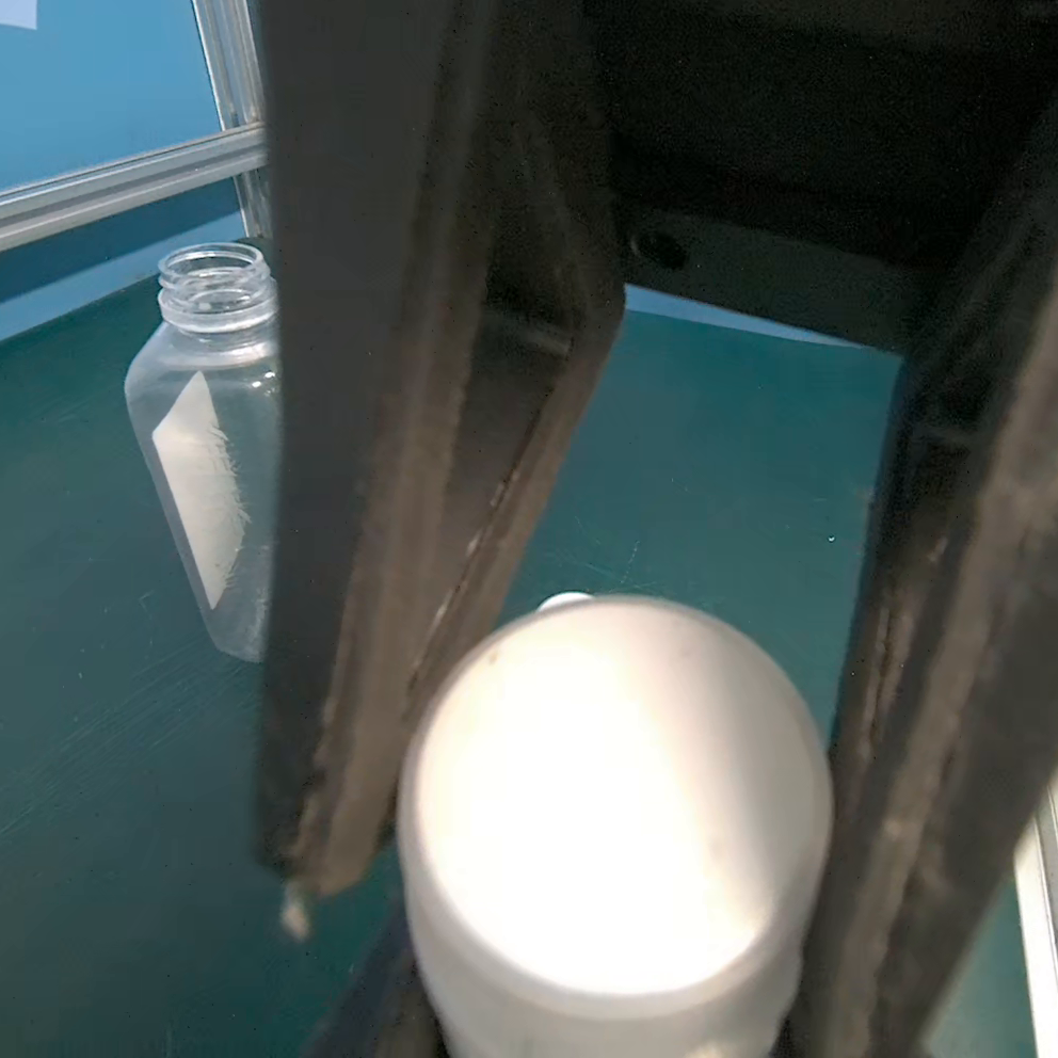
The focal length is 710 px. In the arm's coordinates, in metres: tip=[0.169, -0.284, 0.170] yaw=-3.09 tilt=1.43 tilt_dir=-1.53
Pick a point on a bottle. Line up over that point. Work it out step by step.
Bottle: pixel (202, 375)
Spot straight below the gripper: (625, 882)
Offset right in the image ≈ -0.142 m
Offset up in the image ≈ 0.171 m
Image right, in the arm's axes = (cos(yaw), sin(yaw)) = (cos(-3.09), sin(-3.09)) = (-0.999, -0.052)
Image up, in the arm's axes = (-sin(yaw), cos(yaw)) = (0.052, -0.999)
Move = offset right · image right + offset up · image up = -0.142 · (-0.999, -0.052) + 0.171 · (0.052, -0.999) = (0.151, -0.163) m
New position = tip + move = (0.169, -0.284) + (0.151, -0.163) = (0.320, -0.447) m
Length of the move = √(0.151² + (-0.163)²) = 0.222 m
Lined up already (within 0.02 m)? 0.222 ≥ 0.02, so no
